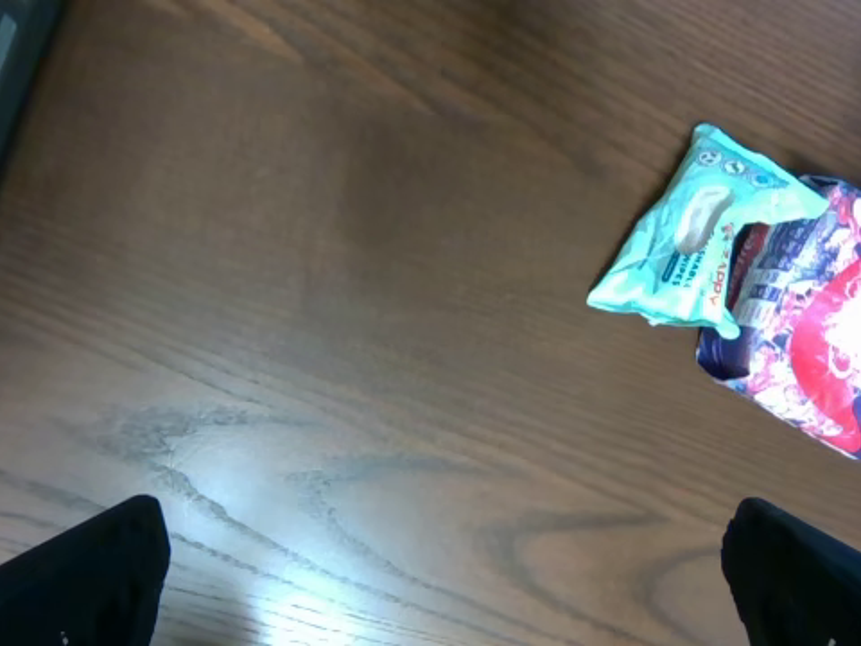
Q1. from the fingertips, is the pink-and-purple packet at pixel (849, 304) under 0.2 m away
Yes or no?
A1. No

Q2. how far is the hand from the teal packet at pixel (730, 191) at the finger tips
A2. 0.293 m

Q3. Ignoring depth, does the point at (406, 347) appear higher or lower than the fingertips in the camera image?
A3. Higher

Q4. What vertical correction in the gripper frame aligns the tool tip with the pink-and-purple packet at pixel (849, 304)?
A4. 0.054 m down

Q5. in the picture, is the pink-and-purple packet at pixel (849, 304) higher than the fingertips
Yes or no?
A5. Yes

